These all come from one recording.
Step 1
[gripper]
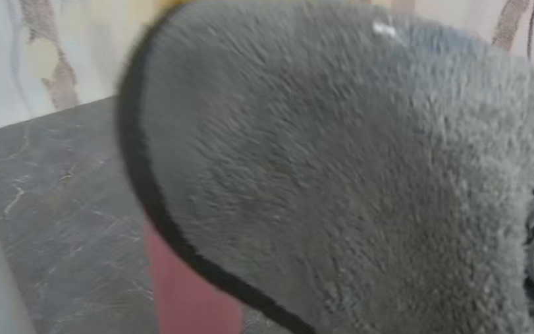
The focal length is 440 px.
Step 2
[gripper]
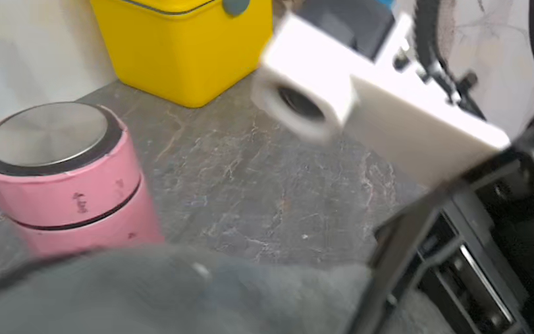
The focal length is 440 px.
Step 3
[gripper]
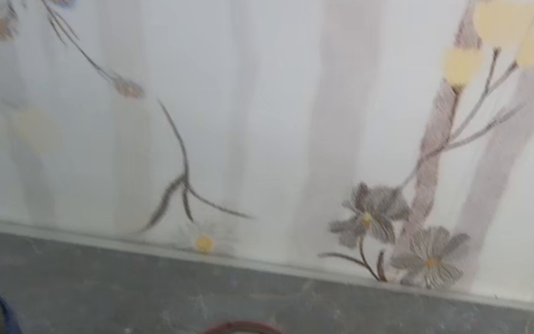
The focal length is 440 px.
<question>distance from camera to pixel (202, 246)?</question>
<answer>0.573 m</answer>
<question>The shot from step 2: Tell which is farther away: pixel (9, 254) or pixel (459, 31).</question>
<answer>pixel (459, 31)</answer>
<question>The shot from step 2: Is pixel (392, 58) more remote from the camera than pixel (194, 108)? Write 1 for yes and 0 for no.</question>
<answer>0</answer>
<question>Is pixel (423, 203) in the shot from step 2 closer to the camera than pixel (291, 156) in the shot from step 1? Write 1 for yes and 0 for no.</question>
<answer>0</answer>
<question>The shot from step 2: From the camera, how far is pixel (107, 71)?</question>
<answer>0.787 m</answer>
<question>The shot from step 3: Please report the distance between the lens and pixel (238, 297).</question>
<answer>0.507 m</answer>
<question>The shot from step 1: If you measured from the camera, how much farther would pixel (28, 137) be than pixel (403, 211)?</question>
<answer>0.537 m</answer>
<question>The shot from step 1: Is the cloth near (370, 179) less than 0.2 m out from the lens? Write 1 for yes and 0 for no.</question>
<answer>1</answer>
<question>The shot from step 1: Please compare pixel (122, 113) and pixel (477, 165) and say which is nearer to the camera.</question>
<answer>pixel (477, 165)</answer>
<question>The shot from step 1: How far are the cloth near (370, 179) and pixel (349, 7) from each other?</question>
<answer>0.034 m</answer>
